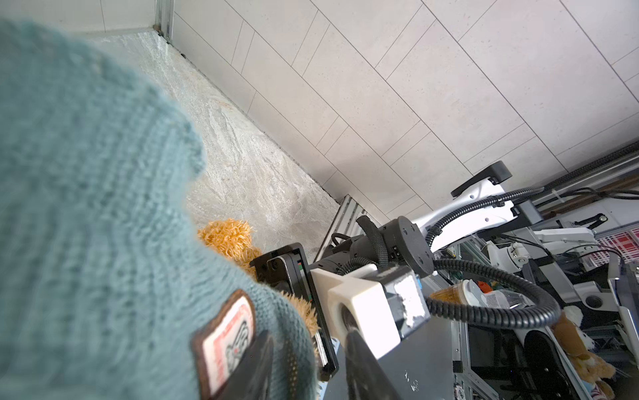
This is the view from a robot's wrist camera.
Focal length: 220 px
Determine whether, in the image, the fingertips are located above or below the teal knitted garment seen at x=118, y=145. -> below
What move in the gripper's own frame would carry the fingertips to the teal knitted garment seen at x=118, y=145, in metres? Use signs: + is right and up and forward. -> [-0.041, 0.078, -0.011]
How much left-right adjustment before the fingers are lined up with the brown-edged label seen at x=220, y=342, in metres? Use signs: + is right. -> -0.028
